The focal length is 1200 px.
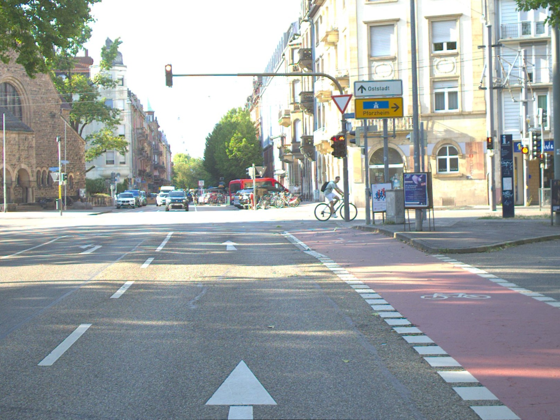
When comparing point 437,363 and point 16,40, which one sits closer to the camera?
point 437,363

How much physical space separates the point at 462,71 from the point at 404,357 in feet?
211

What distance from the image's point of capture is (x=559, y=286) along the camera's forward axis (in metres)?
16.9

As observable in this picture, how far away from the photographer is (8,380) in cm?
921

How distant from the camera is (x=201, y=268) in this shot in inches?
823

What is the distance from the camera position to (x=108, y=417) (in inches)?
307

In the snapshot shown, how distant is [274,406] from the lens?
8125mm

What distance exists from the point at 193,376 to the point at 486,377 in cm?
228

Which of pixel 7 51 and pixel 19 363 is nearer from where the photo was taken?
pixel 19 363

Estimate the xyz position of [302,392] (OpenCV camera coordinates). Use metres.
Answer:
(0.16, 1.31, 8.70)

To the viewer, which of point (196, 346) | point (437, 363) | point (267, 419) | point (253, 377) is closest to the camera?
point (267, 419)

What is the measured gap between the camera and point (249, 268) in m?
20.7

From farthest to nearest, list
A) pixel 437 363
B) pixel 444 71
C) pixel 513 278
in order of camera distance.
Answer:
1. pixel 444 71
2. pixel 513 278
3. pixel 437 363

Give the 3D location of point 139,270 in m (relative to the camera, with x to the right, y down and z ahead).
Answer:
(-2.44, 1.04, 20.79)

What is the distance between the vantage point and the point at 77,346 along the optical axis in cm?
1099

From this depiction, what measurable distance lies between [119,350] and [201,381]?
173 centimetres

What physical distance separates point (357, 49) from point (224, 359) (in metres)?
67.8

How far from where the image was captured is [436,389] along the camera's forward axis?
8815mm

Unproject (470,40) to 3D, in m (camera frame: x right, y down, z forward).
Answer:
(11.50, -10.17, 72.60)

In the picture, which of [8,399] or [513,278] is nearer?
[8,399]

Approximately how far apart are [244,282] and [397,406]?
10.0 m

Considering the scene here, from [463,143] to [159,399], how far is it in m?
66.1

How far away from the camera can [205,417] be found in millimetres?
7798
